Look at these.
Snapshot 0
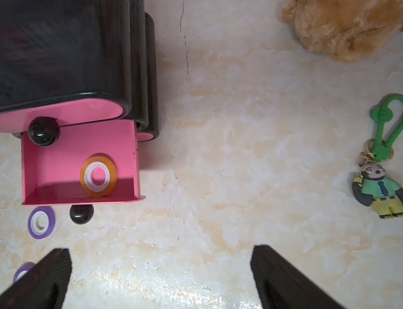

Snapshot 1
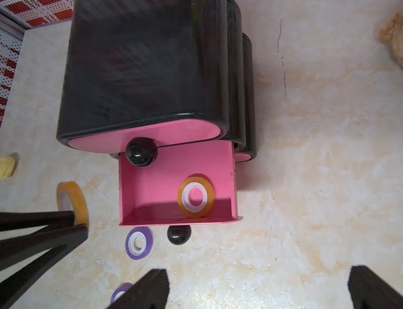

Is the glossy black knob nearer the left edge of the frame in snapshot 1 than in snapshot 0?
no
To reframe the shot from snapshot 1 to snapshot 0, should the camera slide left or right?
right
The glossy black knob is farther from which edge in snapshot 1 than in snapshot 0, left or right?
left
